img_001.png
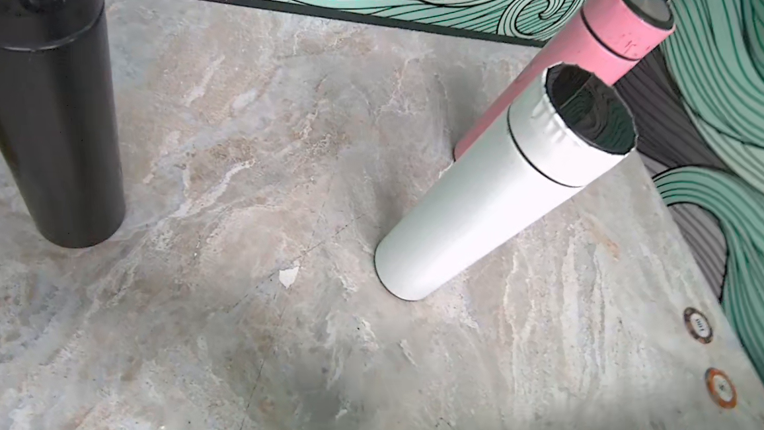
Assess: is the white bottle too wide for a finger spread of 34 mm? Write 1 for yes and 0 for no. 1
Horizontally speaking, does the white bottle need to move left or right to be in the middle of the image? left
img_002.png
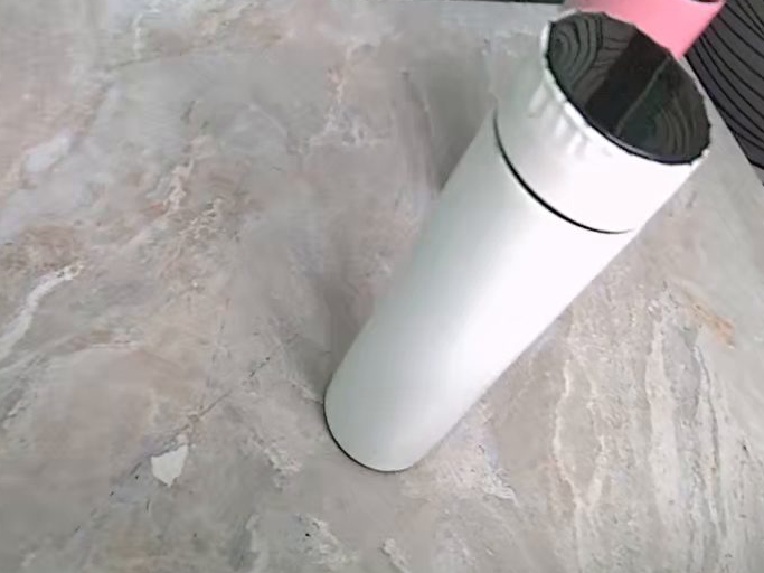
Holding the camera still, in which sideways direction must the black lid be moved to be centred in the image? left
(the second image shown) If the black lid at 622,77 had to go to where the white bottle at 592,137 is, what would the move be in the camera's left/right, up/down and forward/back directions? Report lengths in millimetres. 14 mm to the left / 22 mm down / 15 mm back
